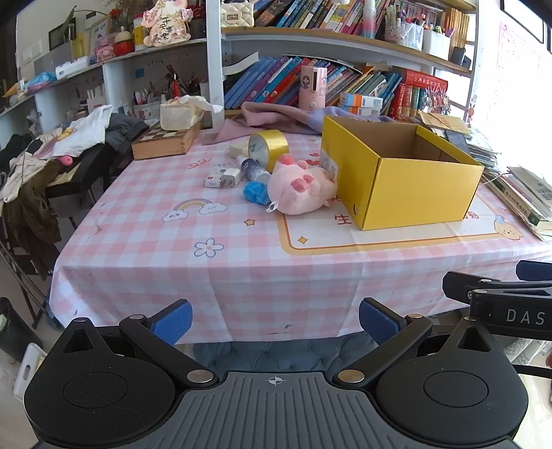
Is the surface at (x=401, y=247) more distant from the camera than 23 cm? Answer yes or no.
yes
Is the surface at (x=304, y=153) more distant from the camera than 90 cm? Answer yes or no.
no
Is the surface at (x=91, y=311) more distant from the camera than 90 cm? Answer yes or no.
no
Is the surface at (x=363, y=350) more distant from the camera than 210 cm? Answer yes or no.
no
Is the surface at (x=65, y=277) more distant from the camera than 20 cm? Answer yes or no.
yes
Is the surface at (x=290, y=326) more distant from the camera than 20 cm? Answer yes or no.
yes
